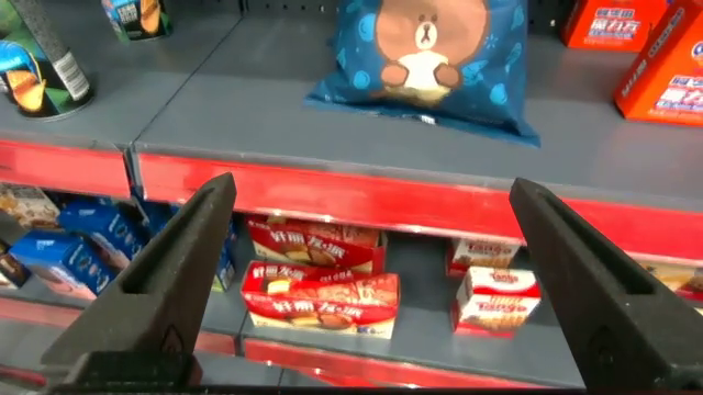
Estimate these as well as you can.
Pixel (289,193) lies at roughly 28.2 cm from the camera.
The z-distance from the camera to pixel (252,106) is 32.1 cm.
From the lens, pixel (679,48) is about 26.2 cm away.
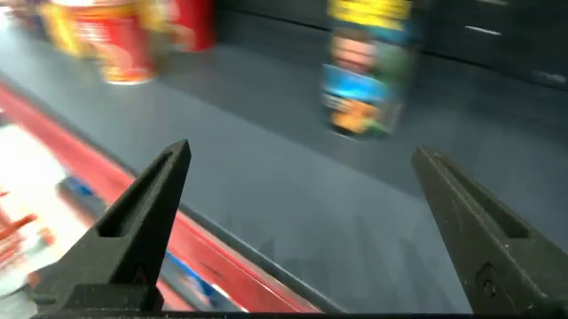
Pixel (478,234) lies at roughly 8.2 cm from the camera.
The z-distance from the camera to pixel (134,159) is 27.8 cm.
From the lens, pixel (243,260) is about 21.3 cm away.
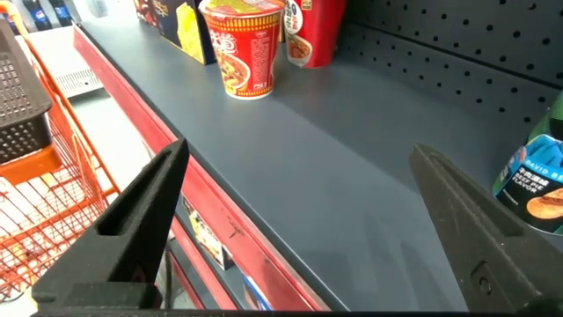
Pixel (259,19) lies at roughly 27.2 cm from the camera.
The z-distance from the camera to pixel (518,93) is 27.6 cm.
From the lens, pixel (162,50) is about 43.7 cm away.
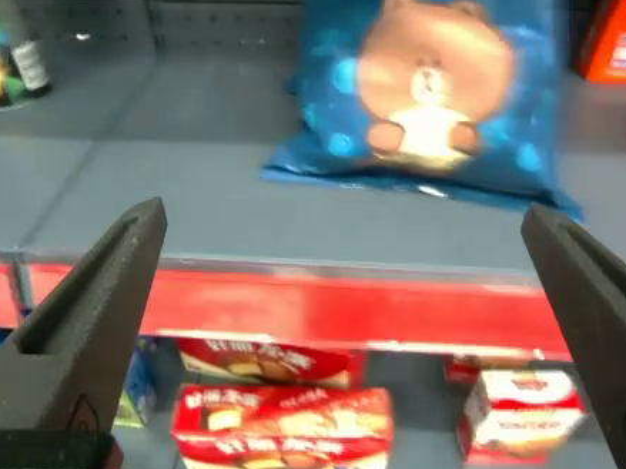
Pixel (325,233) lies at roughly 27.0 cm from the camera.
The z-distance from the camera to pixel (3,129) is 35.7 cm.
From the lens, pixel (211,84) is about 40.1 cm away.
